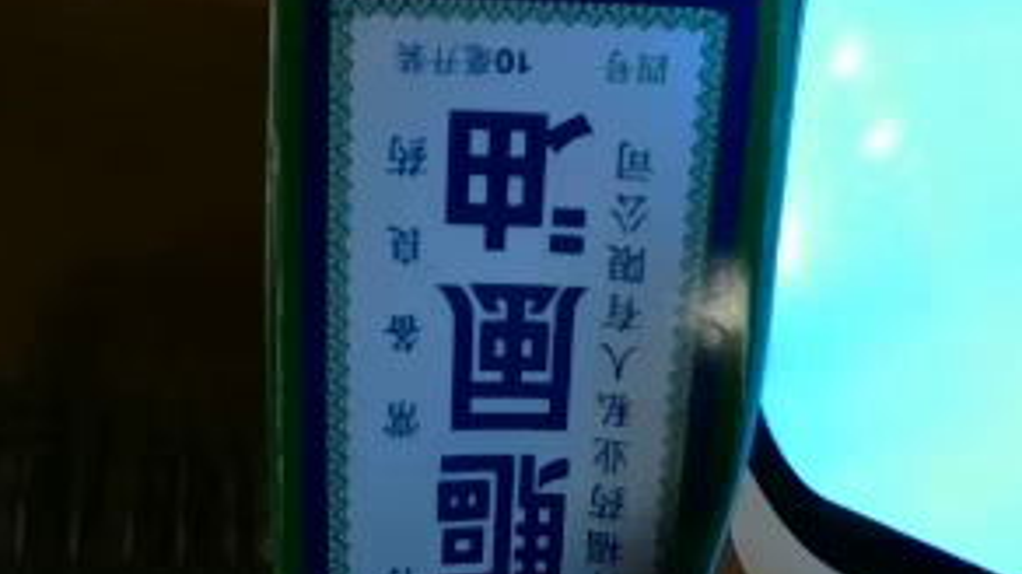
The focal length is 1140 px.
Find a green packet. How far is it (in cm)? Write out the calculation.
Location: (533, 75)
Opposite edges: (273, 422), (746, 435)
Apparent size = √((746 - 273)² + (435 - 422)²) = 473 px
Real size ≈ 2.8 cm
Distance = focal length × real size / apparent size = 1140 × 2.8 / 473 = 6.7 cm
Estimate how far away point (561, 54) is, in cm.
6.2
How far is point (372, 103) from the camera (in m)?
0.062
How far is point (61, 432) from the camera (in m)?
0.530
